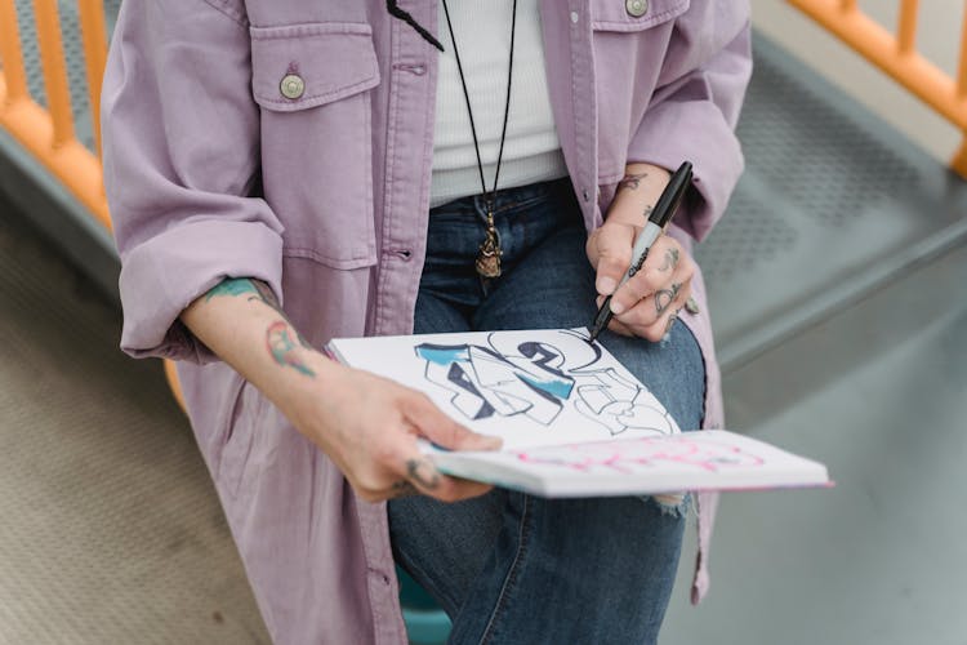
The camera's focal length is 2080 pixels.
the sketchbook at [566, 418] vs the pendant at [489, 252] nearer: The sketchbook.
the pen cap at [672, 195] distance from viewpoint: 152 cm.
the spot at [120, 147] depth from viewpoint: 144 cm.
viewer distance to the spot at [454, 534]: 151 cm.
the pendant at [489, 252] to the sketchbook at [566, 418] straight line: 25 cm.
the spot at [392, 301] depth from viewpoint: 152 cm.
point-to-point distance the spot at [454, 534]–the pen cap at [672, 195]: 29 cm.
